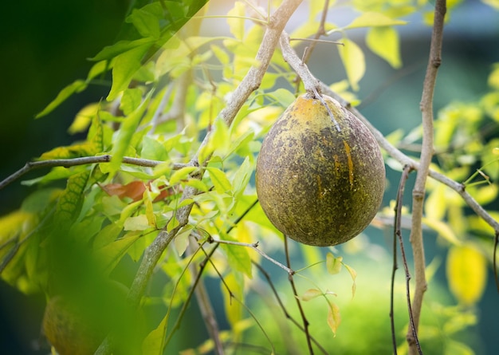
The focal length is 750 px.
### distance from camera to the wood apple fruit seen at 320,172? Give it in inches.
17.7

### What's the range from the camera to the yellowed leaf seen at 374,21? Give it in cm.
62.1

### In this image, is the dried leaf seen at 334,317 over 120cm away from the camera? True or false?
false

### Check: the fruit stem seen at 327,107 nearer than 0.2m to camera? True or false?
false

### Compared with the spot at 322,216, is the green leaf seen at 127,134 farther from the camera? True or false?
false

